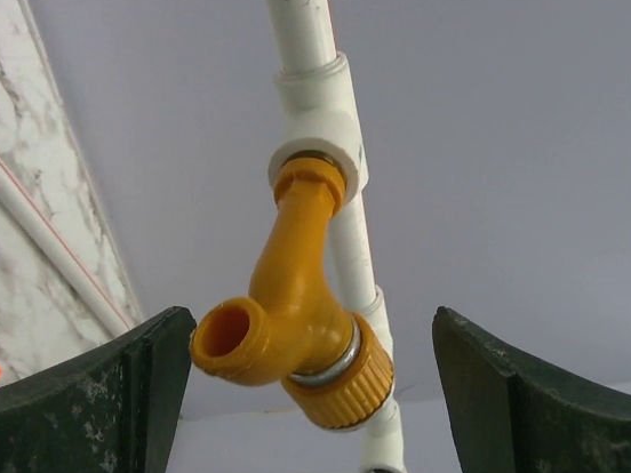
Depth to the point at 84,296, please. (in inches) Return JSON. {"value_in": 23.4}
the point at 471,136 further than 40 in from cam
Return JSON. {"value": false}
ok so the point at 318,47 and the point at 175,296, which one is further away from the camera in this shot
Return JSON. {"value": "point at 175,296"}
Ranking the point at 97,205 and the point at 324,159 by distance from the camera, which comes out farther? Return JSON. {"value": "point at 97,205"}
